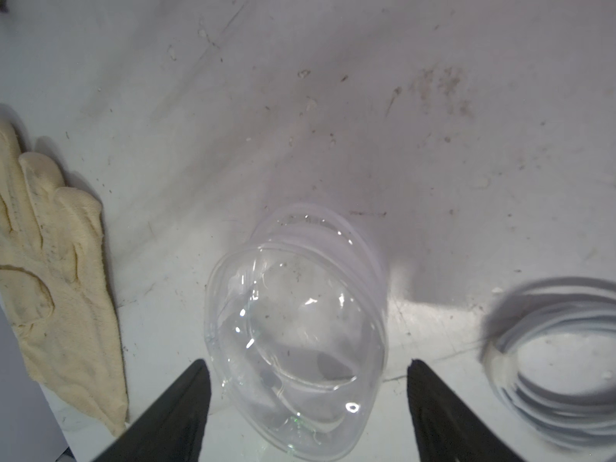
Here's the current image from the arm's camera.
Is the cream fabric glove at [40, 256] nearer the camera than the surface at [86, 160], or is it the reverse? The surface at [86, 160]
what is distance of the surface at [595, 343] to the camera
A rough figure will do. 0.10 metres
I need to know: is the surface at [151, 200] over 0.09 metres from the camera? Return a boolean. True
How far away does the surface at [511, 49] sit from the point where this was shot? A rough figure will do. 0.08 metres
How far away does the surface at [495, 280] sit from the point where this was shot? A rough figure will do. 0.10 metres
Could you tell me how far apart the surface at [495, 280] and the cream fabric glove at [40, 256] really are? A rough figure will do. 0.29 metres
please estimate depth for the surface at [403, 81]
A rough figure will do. 0.09 metres
